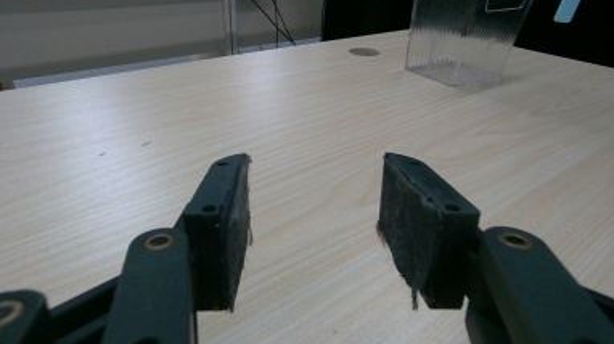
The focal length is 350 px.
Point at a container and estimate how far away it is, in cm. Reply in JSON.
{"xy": [473, 5], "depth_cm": 35.8}
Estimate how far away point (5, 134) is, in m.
0.29
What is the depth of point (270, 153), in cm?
27.5
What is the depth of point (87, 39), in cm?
139.8
